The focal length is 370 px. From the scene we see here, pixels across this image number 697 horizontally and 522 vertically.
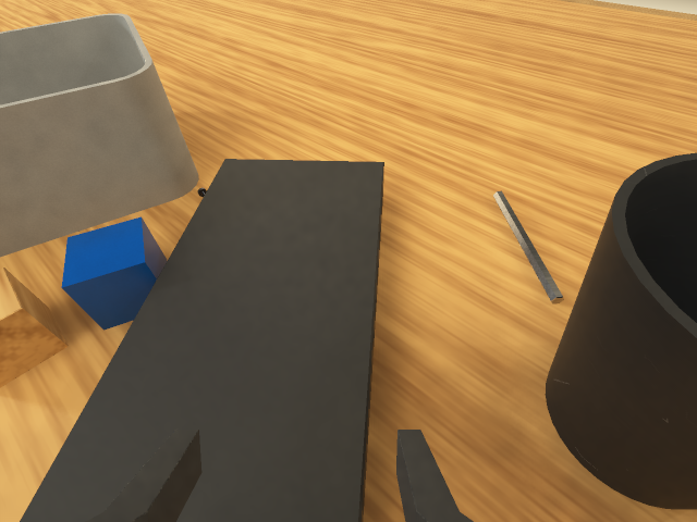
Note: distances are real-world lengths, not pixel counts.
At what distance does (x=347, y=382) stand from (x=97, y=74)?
327 millimetres

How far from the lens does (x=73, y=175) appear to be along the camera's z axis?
0.705ft

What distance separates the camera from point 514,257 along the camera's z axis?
207 millimetres

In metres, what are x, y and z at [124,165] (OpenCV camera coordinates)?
(-0.134, -0.057, 0.225)

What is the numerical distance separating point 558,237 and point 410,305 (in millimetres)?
100

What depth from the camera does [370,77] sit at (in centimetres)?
37.4

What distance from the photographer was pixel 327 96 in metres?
0.350

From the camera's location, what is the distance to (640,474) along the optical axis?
11.2cm

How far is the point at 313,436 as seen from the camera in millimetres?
124

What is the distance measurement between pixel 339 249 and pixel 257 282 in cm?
4.1

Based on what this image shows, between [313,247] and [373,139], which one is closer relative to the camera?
[313,247]

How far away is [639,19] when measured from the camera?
0.454 meters

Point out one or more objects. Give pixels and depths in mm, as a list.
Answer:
- bin (83, 131): 203 mm
- box (246, 355): 145 mm
- cube (112, 271): 166 mm

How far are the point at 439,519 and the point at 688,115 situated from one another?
38.4cm

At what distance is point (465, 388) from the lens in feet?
0.520

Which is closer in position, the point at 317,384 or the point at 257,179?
the point at 317,384

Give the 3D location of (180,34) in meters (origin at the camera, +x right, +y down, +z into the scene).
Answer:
(-0.220, -0.297, 0.491)

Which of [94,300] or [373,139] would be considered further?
[373,139]
